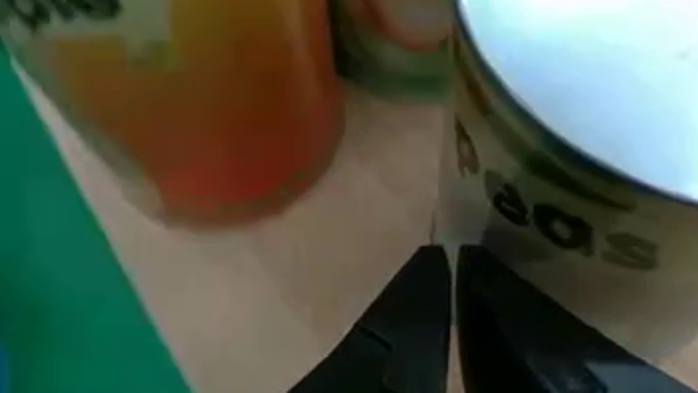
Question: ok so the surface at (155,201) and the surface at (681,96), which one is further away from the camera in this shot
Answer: The surface at (155,201).

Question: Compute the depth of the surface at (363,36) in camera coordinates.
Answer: Roughly 6.7 inches.

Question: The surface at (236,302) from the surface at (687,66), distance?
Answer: Roughly 5.0 inches.

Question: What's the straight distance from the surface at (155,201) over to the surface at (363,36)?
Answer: Roughly 2.7 inches.

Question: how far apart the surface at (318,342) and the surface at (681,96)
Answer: Roughly 4.5 inches.

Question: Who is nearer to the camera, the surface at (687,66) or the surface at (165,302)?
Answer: The surface at (687,66).

